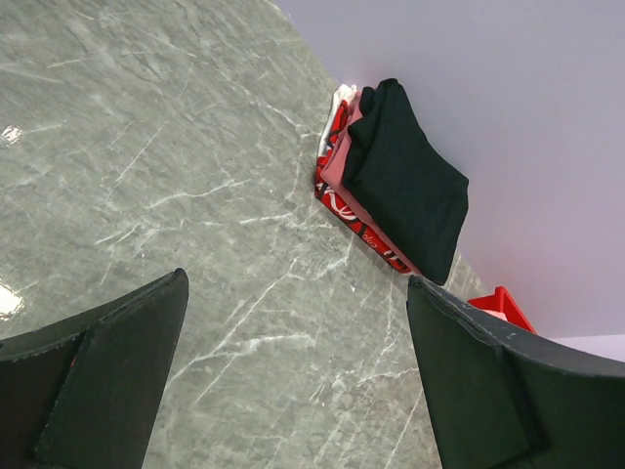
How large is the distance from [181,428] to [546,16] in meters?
0.62

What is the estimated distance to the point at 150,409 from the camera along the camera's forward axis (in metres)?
0.12

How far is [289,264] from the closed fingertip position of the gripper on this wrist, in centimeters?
31.0

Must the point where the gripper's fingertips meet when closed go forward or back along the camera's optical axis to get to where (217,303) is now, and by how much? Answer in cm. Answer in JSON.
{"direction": "forward", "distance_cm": 22.6}

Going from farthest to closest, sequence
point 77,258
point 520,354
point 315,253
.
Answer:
point 315,253 > point 77,258 > point 520,354

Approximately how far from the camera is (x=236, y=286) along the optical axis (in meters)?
0.40

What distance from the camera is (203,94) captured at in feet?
1.40

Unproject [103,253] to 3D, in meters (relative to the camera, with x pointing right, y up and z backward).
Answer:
(-0.171, -0.014, -0.311)

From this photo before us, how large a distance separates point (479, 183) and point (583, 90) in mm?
207

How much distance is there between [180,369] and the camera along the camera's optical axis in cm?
33.3

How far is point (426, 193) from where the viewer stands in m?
0.56

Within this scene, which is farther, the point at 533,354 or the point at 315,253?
the point at 315,253

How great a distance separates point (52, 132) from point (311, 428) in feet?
1.25

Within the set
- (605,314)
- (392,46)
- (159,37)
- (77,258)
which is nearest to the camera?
(77,258)

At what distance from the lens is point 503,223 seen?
28.80 inches

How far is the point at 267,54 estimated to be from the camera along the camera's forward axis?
52.2cm

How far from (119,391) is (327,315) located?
1.296ft

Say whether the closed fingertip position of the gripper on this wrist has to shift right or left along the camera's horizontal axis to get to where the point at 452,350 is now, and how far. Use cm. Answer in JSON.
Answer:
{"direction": "right", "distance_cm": 4.3}

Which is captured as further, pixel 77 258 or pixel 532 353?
pixel 77 258

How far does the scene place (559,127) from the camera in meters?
0.57

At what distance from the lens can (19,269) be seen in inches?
10.59

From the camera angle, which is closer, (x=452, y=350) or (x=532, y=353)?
(x=532, y=353)

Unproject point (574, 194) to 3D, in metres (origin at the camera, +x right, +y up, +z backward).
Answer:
(0.447, 0.071, -0.640)

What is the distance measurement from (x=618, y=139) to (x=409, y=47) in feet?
1.10

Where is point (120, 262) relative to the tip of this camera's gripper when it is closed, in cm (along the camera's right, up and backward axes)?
(-15.4, -0.4, -17.0)

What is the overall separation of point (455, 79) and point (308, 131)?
0.24 metres

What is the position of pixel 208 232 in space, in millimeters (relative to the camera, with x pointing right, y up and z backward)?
(-104, 5, -388)
